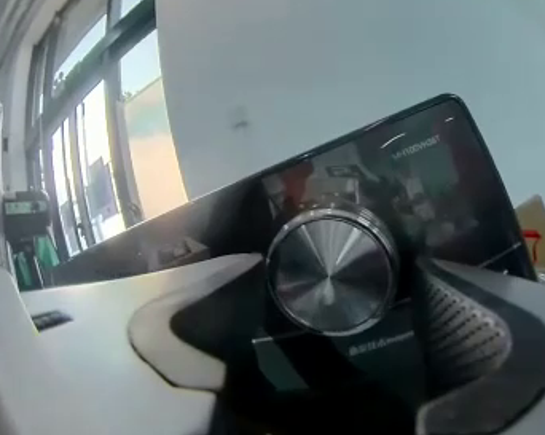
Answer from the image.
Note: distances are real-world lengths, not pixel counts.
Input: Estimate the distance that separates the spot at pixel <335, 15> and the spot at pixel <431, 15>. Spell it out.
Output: three hundred ninety-nine millimetres
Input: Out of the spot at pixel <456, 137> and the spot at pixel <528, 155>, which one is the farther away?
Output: the spot at pixel <528, 155>
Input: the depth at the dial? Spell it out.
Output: one hundred seven millimetres
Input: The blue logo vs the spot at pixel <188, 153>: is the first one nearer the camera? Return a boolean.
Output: no blue logo visible
